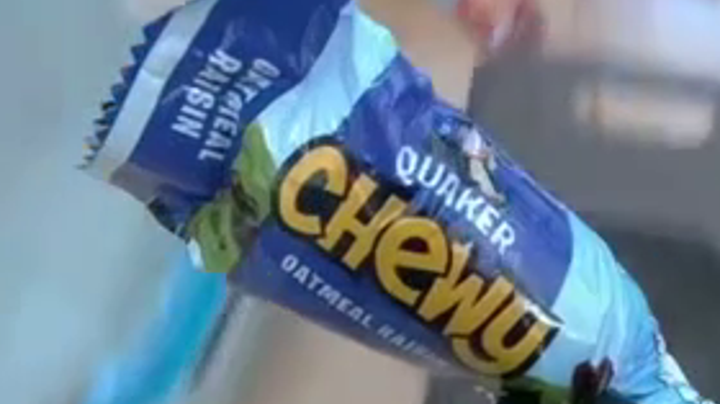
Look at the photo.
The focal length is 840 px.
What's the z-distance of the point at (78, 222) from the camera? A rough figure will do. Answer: 0.37 metres
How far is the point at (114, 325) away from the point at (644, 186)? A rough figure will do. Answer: 0.22 metres
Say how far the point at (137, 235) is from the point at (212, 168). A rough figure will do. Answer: 0.28 metres
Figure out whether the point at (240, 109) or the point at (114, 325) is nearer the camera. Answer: the point at (240, 109)
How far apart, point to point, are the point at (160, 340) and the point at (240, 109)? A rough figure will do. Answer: 0.22 metres
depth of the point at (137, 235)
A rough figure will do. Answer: 0.36 metres
